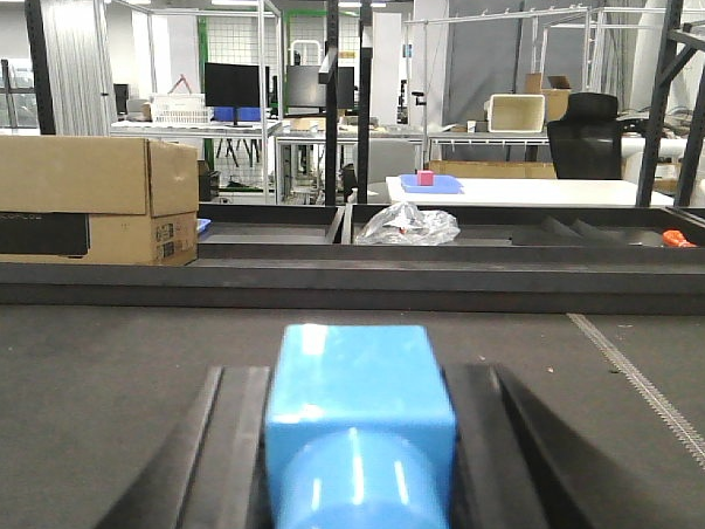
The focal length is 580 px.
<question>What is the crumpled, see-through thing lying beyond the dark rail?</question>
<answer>It looks like a clear plastic bag or wrapping.</answer>
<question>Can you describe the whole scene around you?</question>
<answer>In front of me is a dark flat surface with a seam on the right, bordered at the back by a black rail. Cardboard boxes are stacked on the left, and my gripper is at the bottom around a glossy blue item. Farther back are workbenches with monitors, a white table, a black chair and metal framing.</answer>
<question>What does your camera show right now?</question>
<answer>I see a shiny blue object close up between dark gripper fingers, over a dark flat surface, with a cluttered workspace behind it.</answer>
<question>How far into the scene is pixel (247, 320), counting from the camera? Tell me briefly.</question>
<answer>96.2 cm or so.</answer>
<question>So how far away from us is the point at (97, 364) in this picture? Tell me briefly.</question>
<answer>The depth is 81.8 cm.</answer>
